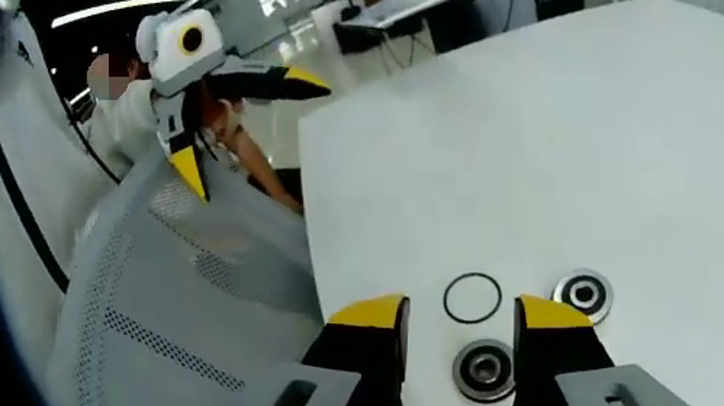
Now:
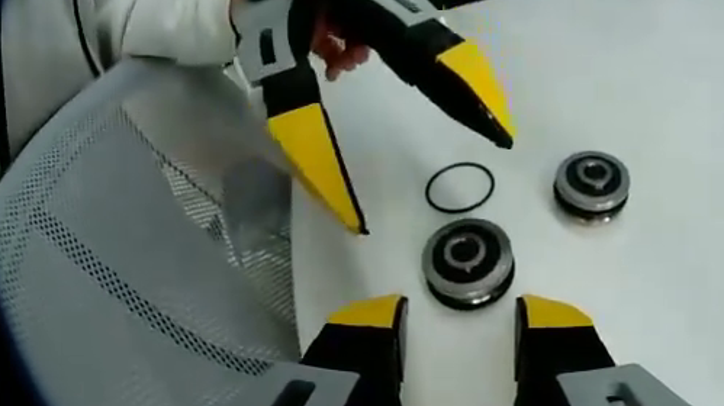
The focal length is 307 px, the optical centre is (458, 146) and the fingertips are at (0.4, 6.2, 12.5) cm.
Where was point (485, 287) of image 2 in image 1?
[500, 393]
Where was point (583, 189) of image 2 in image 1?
[577, 308]
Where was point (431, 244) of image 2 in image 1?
[458, 361]
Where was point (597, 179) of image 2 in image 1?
[587, 300]
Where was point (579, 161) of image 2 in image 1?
[571, 283]
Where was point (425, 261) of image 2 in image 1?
[454, 372]
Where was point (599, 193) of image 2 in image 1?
[588, 311]
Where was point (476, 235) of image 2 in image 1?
[493, 356]
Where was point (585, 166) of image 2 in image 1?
[576, 288]
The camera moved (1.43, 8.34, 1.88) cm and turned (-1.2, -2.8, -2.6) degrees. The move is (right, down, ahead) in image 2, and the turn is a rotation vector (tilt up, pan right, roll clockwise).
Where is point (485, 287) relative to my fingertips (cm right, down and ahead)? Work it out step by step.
In image 1: (500, 393)
Lens distortion: too large to triangulate
Depth ~ 11.8 cm
Right of the camera ~ 1.1 cm
Down from the camera ~ 5.9 cm
From the fingertips = (right, down, depth) - fingertips = (1.1, 5.9, 11.8) - (0.4, 6.2, 12.5) = (0.7, -0.3, -0.7) cm
Would closing now pinch that exact spot? yes
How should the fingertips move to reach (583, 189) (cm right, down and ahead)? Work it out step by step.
In image 1: (577, 308)
Lens distortion: too large to triangulate
Depth ~ 14.7 cm
Right of the camera ~ 6.4 cm
Down from the camera ~ 2.2 cm
From the fingertips = (right, down, depth) - fingertips = (6.4, 2.2, 14.7) - (0.4, 6.2, 12.5) = (6.0, -4.0, 2.2) cm
Would closing now pinch that exact spot? no
